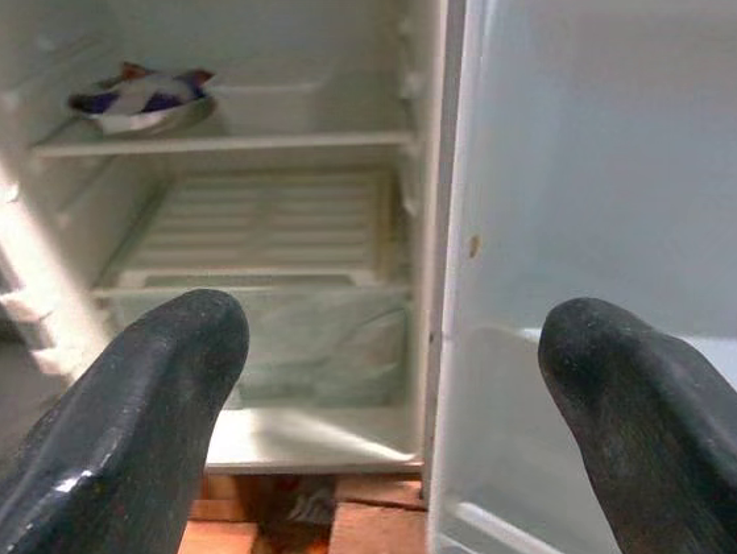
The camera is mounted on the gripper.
[INFO] the spot at pixel [111, 247] or the spot at pixel [487, 536] farther away: spot at pixel [111, 247]
[INFO] the spot at pixel [500, 466] or the spot at pixel [49, 311] farther away: spot at pixel [49, 311]
[INFO] the spot at pixel [501, 238] or the spot at pixel [393, 294] farther away: spot at pixel [393, 294]
[INFO] the spot at pixel [546, 216] / the spot at pixel [393, 294] distance (m): 0.305
